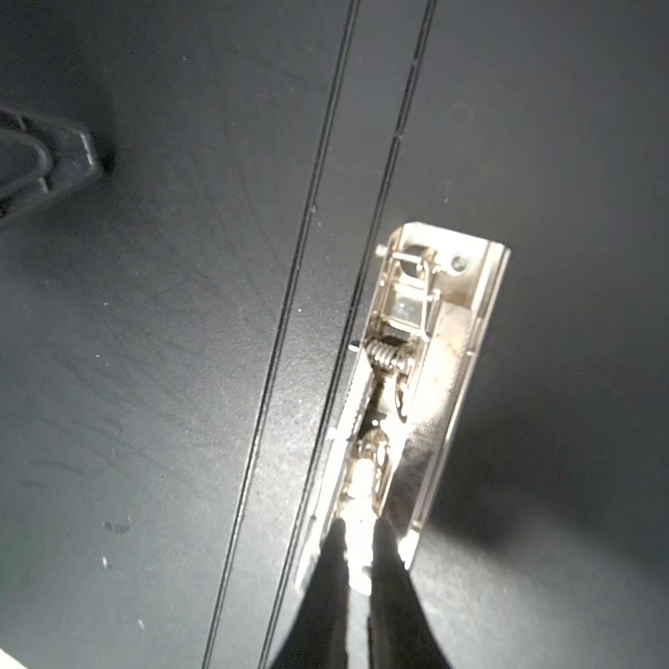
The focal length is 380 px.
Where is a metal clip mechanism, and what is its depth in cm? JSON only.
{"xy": [385, 444], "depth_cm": 10.5}
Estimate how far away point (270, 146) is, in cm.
11.3
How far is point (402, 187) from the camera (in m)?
0.103
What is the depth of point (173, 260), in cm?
12.6
